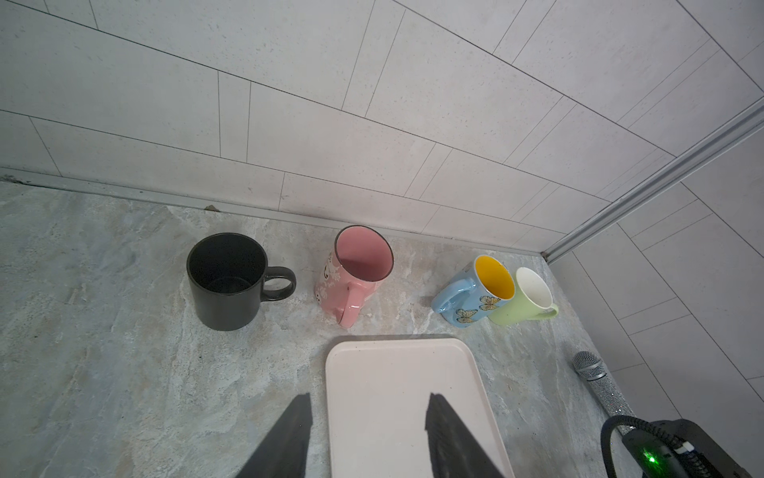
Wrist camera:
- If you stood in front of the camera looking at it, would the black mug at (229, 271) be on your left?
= no
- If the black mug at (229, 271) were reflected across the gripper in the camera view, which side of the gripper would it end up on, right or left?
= right
